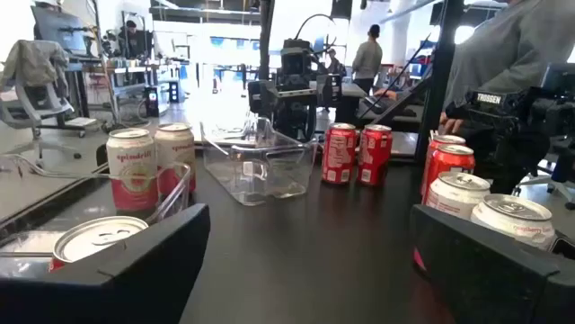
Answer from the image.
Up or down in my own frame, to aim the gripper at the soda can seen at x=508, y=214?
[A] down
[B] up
A
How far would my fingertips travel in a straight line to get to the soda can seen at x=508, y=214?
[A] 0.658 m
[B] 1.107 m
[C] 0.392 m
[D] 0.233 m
D
